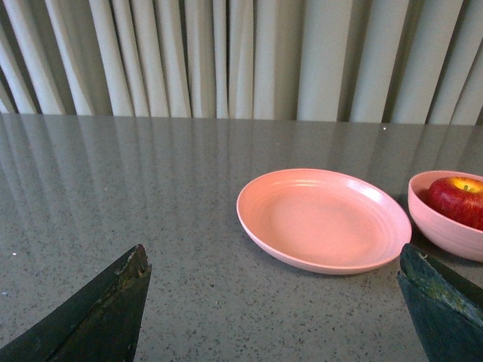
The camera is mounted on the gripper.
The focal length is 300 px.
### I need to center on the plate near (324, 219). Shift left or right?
right

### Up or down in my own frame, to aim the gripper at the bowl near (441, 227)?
down

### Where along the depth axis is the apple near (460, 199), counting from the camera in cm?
31.3

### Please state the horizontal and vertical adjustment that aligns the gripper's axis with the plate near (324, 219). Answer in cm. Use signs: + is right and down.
(9.4, 15.2)

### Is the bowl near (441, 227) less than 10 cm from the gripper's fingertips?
No

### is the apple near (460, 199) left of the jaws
No

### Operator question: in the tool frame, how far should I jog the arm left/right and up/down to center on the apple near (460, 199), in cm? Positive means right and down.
(22.2, 10.0)

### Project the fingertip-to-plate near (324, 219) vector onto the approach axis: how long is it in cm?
22.3

